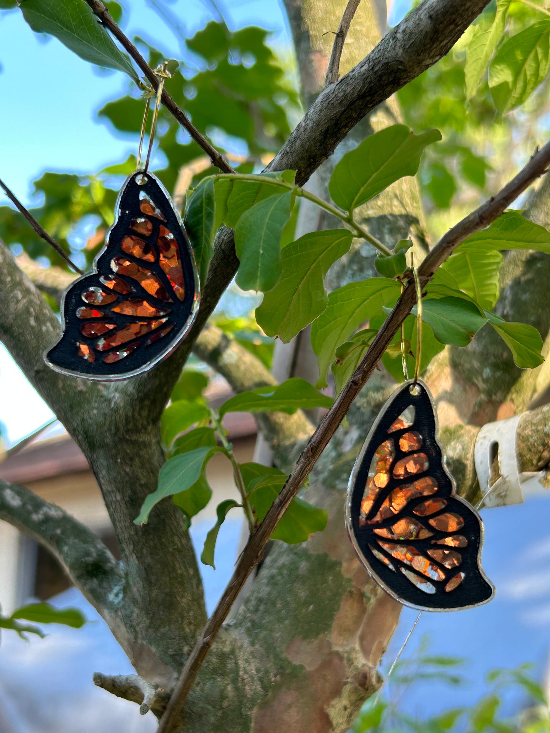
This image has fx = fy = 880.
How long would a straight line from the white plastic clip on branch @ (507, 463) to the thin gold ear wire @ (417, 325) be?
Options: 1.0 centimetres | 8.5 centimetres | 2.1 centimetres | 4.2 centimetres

8.5 centimetres

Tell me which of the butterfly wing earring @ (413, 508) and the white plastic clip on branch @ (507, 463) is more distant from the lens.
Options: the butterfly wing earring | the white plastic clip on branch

the white plastic clip on branch

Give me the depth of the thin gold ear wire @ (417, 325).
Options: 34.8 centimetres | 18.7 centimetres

18.7 centimetres

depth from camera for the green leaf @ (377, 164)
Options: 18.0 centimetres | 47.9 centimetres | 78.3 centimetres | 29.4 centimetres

18.0 centimetres

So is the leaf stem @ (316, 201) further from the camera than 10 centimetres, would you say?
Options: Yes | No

Yes

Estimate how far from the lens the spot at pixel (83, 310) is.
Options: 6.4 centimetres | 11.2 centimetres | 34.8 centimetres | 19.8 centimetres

19.8 centimetres

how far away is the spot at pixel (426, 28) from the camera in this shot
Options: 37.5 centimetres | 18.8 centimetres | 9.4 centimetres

18.8 centimetres

